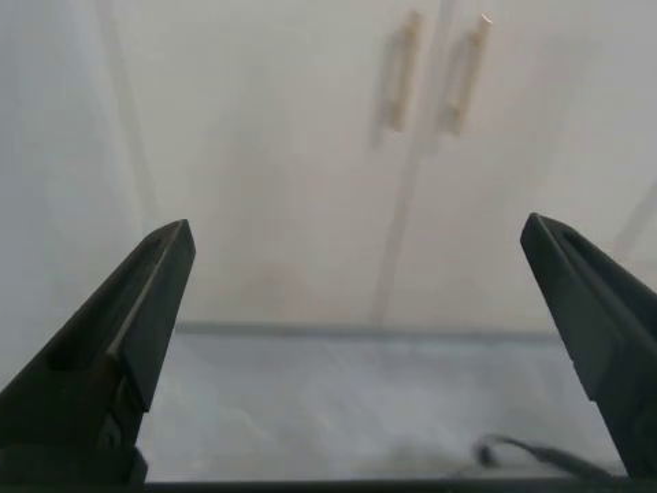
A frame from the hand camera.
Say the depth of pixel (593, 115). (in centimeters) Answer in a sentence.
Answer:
From where the picture was taken, pixel (593, 115) is about 63.9 cm away.
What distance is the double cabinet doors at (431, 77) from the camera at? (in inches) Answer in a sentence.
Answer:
The estimated depth of the double cabinet doors at (431, 77) from the camera is 23.4 in.
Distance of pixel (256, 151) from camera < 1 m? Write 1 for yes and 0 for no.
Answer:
1
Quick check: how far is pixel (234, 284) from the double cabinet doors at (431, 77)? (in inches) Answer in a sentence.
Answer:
The distance from pixel (234, 284) to the double cabinet doors at (431, 77) is 19.3 in.
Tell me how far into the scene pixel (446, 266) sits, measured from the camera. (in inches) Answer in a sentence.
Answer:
In this image, the depth of pixel (446, 266) is roughly 32.5 in.
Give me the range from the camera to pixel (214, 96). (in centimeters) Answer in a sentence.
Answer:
From where the picture was taken, pixel (214, 96) is about 59.8 cm away.
